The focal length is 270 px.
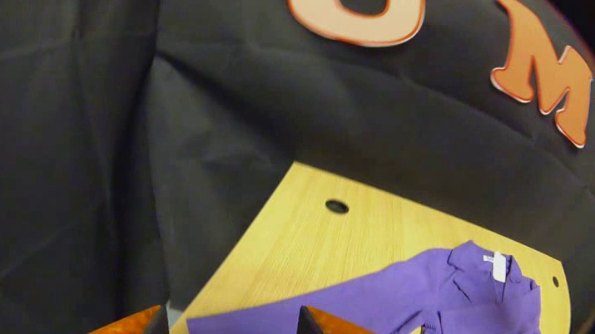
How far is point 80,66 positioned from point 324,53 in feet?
1.84

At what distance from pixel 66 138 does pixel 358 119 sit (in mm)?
684

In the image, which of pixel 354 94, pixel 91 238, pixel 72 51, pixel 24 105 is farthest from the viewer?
pixel 354 94

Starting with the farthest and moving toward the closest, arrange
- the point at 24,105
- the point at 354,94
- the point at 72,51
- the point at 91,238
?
1. the point at 354,94
2. the point at 91,238
3. the point at 72,51
4. the point at 24,105

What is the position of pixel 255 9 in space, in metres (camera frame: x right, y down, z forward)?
(-0.076, -0.471, 0.579)

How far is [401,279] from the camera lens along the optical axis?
38.7 centimetres

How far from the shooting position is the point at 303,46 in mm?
606

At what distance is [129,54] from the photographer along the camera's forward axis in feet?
1.77

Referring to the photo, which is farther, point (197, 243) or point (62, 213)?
point (197, 243)

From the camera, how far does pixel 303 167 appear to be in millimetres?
673

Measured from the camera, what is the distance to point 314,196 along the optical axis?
21.74 inches

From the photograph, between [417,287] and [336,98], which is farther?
[336,98]

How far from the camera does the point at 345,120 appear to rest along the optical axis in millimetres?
677

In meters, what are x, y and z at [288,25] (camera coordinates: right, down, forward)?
(0.003, -0.404, 0.585)

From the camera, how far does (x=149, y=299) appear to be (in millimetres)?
621

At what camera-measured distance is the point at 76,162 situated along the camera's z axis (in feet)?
1.42

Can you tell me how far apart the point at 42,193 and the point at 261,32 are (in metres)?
0.67

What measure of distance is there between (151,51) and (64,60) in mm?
319

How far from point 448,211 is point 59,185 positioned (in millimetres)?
990

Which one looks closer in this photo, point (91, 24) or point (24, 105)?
point (24, 105)

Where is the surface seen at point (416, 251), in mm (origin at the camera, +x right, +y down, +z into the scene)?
(246, 175, 469)

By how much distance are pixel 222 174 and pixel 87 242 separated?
445 millimetres

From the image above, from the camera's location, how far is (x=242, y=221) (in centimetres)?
77.9
